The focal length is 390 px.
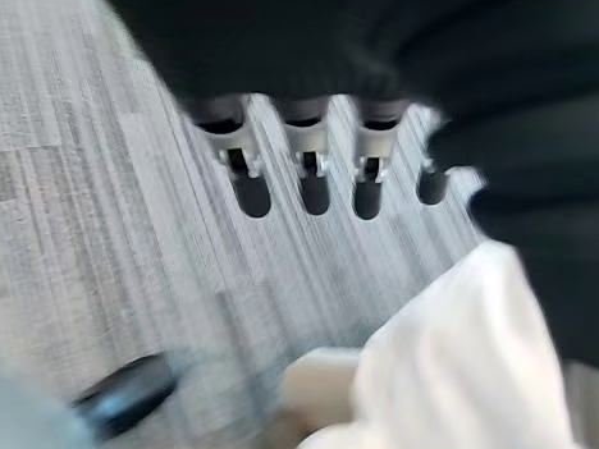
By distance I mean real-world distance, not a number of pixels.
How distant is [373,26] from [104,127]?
2.033 ft

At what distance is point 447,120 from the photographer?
0.225 feet

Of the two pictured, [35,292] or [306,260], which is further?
[306,260]

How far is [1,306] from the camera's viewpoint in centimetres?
49.0

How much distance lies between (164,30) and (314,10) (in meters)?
0.03

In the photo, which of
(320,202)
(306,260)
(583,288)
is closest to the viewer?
(583,288)

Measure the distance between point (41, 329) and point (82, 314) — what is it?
42mm

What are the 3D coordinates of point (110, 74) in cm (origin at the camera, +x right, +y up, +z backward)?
(-27.9, 22.3, -63.9)

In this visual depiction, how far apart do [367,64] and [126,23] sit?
4.7cm

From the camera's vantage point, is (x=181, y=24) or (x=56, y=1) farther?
(x=56, y=1)

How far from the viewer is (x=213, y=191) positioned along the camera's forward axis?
2.010ft

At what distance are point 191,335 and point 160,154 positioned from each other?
10.66 inches

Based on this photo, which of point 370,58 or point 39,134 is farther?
point 39,134

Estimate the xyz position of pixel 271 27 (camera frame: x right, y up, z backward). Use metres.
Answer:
(-0.005, 0.035, -0.073)

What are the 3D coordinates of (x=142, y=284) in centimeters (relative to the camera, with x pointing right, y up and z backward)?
(-20.3, -8.0, -53.8)

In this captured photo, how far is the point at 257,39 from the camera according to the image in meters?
0.08

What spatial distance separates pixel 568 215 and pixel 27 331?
57.1cm

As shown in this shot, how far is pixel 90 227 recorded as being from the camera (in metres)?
0.55

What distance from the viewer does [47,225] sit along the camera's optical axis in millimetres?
536

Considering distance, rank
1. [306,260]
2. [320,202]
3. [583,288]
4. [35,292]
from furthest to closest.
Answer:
[306,260] → [35,292] → [320,202] → [583,288]

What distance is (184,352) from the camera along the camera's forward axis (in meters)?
0.52

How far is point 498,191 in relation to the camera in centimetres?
6.7

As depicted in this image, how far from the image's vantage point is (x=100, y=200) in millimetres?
564
